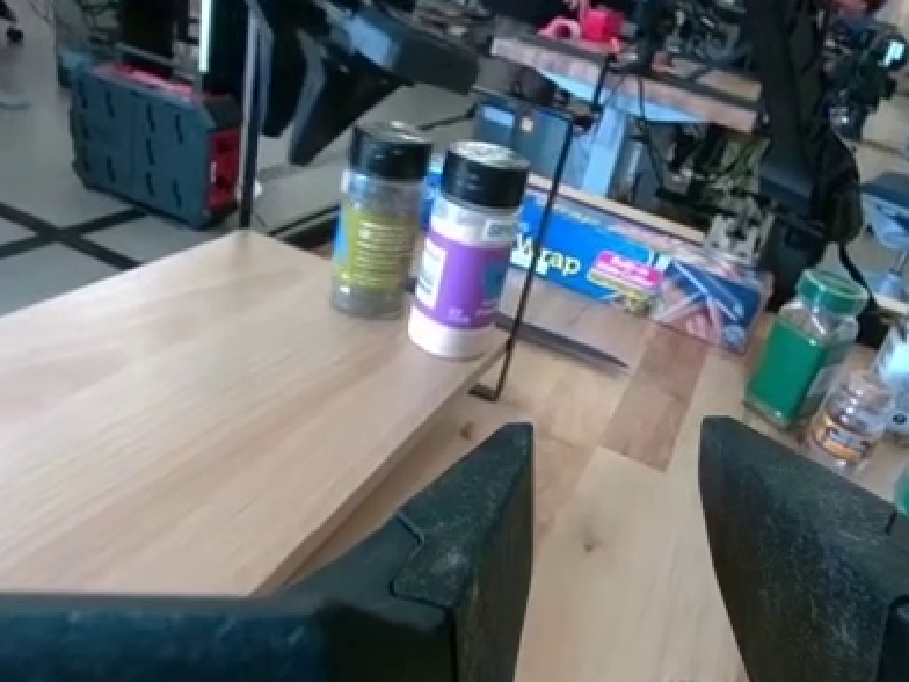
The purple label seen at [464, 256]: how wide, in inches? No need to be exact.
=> 2 inches
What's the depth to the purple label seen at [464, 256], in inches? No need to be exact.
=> 15 inches
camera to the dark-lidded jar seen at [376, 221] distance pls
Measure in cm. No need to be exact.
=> 42 centimeters
